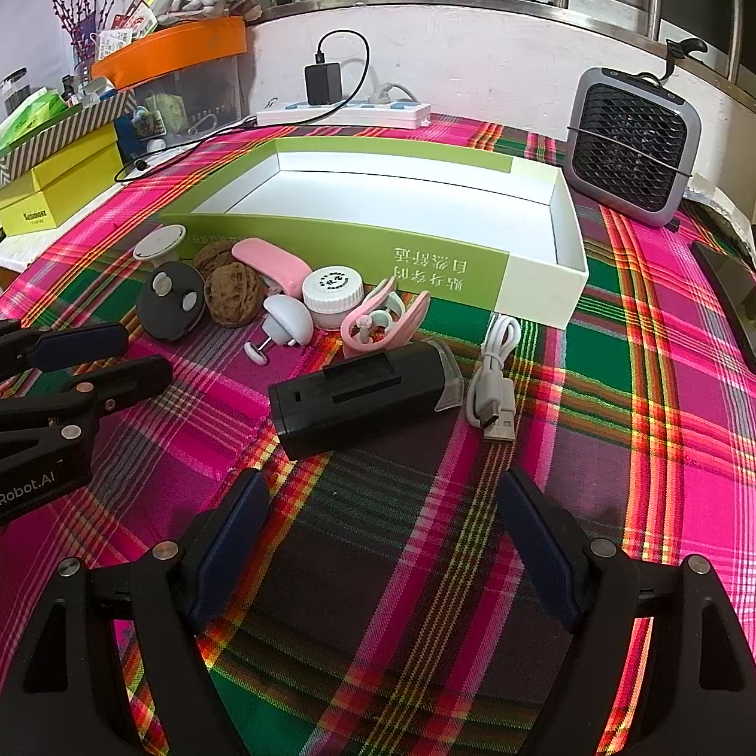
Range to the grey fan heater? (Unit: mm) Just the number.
198

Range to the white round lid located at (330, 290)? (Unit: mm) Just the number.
154

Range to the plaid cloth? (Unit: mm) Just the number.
94

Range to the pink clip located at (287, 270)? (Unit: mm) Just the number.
164

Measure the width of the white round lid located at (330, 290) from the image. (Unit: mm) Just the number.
27

